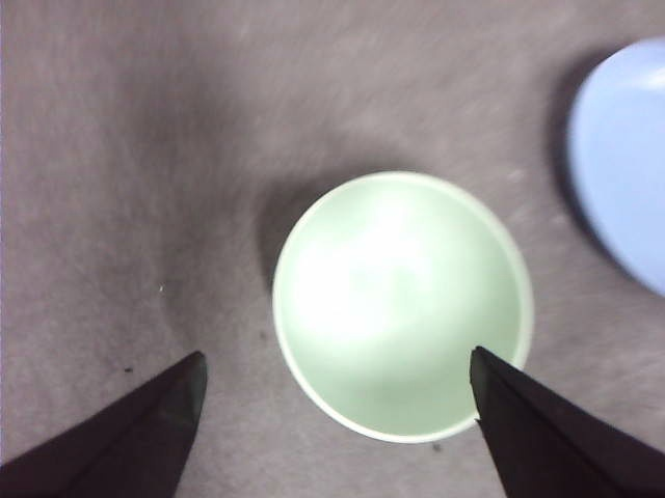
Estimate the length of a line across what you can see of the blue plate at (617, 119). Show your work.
True span ≈ 14.9 cm
Edge pixels: (616, 53), (616, 259)
Span in the image = 259 − 53 = 206 px
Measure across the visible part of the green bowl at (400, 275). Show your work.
True span ≈ 14.0 cm
Edge pixels: (315, 402), (485, 207)
Span in the image = √((485 − 315)² + (402 − 207)²) = 259 px
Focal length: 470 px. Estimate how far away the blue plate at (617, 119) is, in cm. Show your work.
Depth = focal length × true span / span in the image = 470 × 14.9 / 206 = 34.0 cm
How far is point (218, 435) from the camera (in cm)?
26.4
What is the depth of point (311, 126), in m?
0.306
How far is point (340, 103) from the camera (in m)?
0.313
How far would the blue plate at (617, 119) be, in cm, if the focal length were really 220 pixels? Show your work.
Depth = focal length × true span / span in the image = 220 × 14.9 / 206 = 15.9 cm
